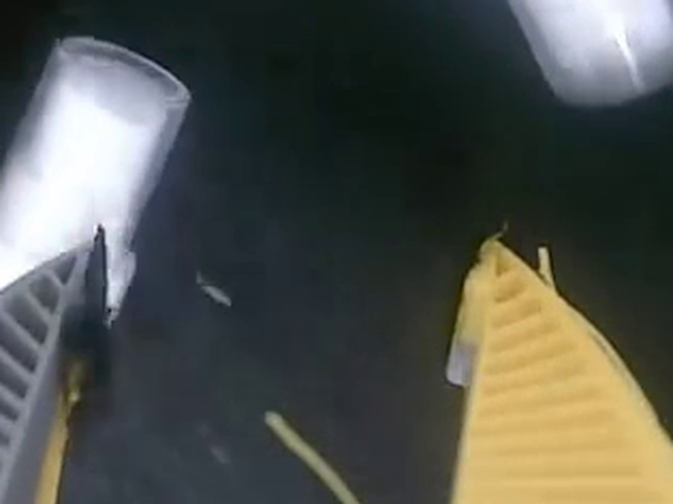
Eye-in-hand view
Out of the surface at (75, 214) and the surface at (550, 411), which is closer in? the surface at (550, 411)
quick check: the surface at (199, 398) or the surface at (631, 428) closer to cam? the surface at (631, 428)
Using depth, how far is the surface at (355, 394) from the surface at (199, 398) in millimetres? 24 mm
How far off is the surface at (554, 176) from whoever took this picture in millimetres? 140 mm
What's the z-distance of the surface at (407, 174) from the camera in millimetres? 139 mm
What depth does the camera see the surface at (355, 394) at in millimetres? 154 mm
